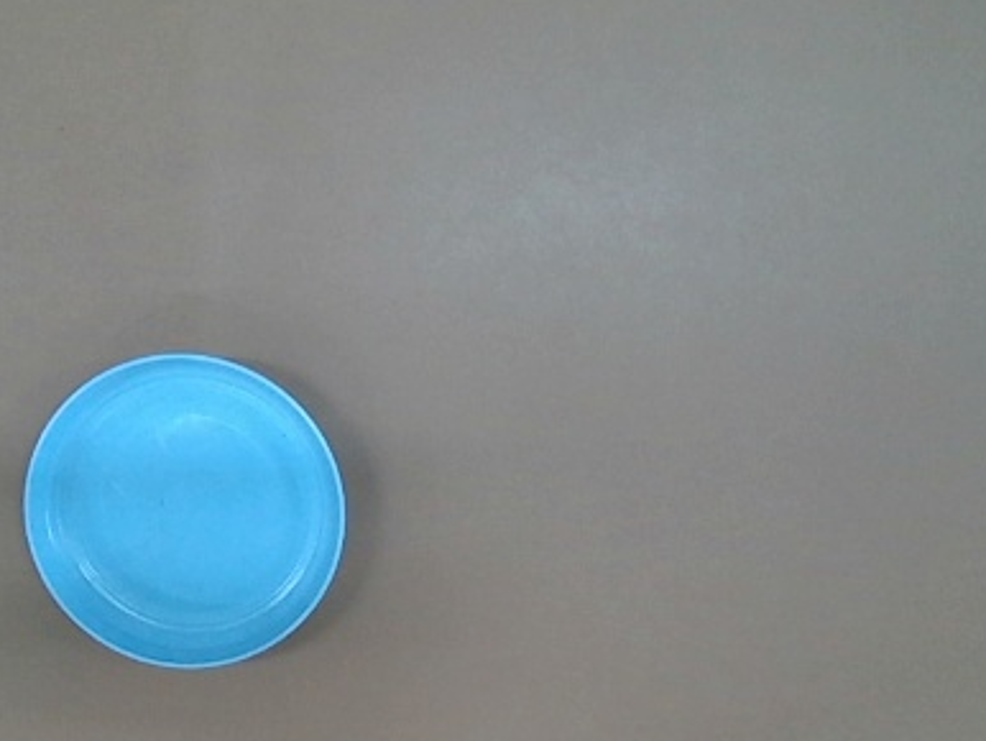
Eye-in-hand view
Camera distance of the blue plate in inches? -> About 24.7 inches
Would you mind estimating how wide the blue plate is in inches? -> About 7.8 inches
